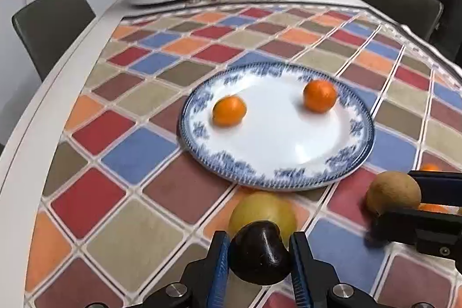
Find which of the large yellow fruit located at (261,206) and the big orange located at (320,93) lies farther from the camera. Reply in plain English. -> The big orange, I'd say.
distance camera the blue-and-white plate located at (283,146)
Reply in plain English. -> Depth: 10.8 in.
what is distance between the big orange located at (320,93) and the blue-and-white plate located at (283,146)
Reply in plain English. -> ~3.1 in
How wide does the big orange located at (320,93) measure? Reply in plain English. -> Approximately 1.5 in.
